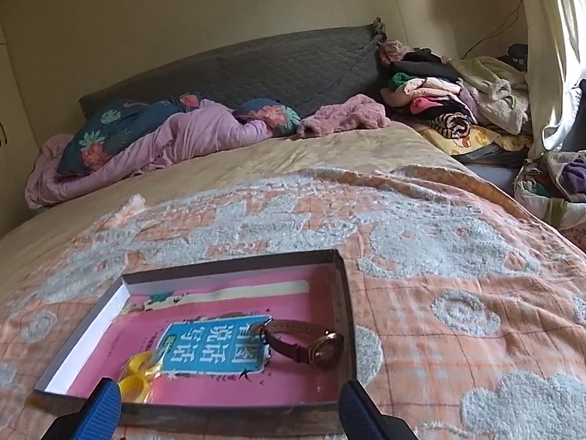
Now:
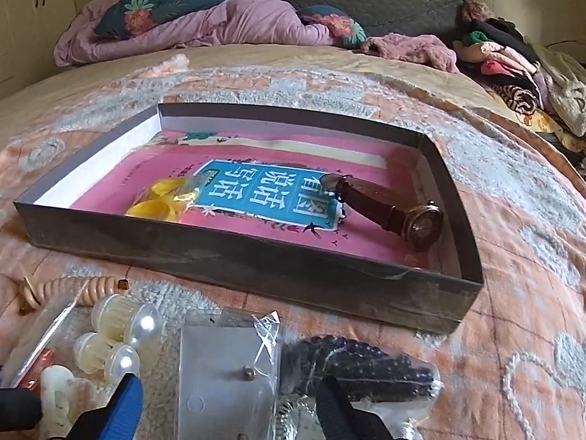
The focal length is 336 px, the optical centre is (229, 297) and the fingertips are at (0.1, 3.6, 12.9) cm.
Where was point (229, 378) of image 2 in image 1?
out of view
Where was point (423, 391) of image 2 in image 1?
out of view
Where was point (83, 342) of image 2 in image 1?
out of view
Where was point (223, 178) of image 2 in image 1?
[180, 343]
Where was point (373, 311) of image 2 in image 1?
[288, 431]
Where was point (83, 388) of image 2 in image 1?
out of view
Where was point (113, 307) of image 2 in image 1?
out of view
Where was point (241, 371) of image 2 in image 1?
out of view
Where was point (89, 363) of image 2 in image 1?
out of view
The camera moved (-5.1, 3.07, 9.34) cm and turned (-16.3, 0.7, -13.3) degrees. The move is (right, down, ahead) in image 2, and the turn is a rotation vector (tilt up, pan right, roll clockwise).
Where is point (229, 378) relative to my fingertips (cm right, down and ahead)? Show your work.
In image 1: out of view, so can't triangulate
Depth ≈ 12.8 cm
Right of the camera = (x - centre x) * depth / focal length = (229 - 229) * 12.8 / 336 = 0.0 cm
Down from the camera = (y - centre y) * depth / focal length = (378 - 297) * 12.8 / 336 = 3.1 cm
Offset = (right, down, depth) - fingertips = (0.0, 3.1, 12.8) - (0.1, 3.6, 12.9) = (-0.1, -0.5, -0.1) cm
Between the fingers? yes
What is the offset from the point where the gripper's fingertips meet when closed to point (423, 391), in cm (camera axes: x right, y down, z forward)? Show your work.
In image 1: out of view, so can't triangulate
Depth ≈ 11.5 cm
Right of the camera ≈ 7.8 cm
Down from the camera ≈ 3.8 cm
Offset = (right, down, depth) - fingertips = (7.8, 3.8, 11.5) - (0.1, 3.6, 12.9) = (7.7, 0.2, -1.4) cm
Between the fingers? no
